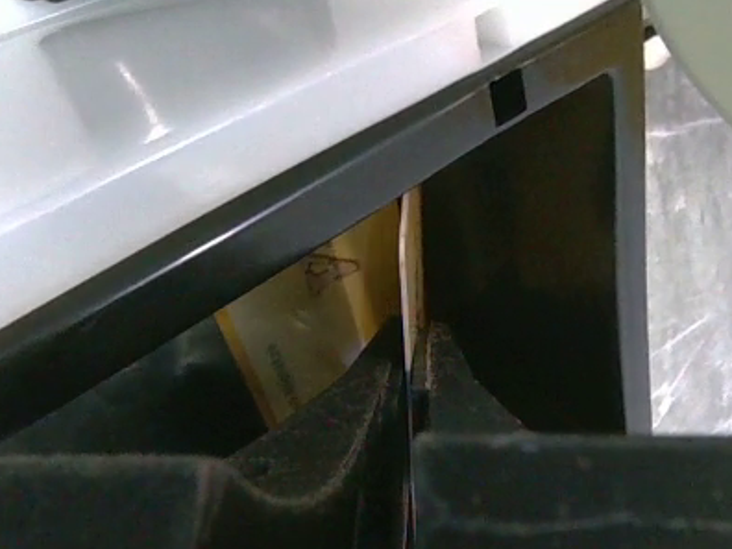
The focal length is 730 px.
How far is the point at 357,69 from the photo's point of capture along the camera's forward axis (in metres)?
0.09

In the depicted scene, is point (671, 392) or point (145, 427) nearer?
point (145, 427)

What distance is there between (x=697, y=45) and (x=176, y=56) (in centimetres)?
15.0

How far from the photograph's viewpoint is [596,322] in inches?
6.21

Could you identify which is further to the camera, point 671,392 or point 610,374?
point 671,392

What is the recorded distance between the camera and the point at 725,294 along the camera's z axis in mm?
373

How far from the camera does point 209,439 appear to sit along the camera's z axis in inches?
7.69

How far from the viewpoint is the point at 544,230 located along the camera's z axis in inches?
6.10

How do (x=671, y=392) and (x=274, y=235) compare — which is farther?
(x=671, y=392)

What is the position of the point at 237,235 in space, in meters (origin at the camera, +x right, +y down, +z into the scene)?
(-0.015, -0.005, 0.089)

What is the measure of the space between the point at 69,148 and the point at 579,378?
0.423 feet

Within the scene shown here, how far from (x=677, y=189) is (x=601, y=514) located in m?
0.30

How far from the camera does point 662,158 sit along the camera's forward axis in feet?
0.94

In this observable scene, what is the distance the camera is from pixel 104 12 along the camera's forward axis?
13.9 cm

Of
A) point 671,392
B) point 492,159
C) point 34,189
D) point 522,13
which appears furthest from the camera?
point 671,392

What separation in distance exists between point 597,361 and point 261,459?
4.18 inches

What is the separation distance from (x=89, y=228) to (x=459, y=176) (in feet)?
0.33

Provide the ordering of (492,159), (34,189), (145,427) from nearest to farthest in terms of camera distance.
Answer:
(34,189), (492,159), (145,427)

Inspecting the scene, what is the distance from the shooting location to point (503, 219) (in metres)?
0.16

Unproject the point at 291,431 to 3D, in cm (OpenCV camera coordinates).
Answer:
(-0.9, 1.9, 9.0)

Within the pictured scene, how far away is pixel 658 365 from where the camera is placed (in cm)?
35.0

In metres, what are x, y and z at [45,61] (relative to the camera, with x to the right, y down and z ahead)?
(-0.051, -0.034, 0.119)

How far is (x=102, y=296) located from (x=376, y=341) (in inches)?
2.26
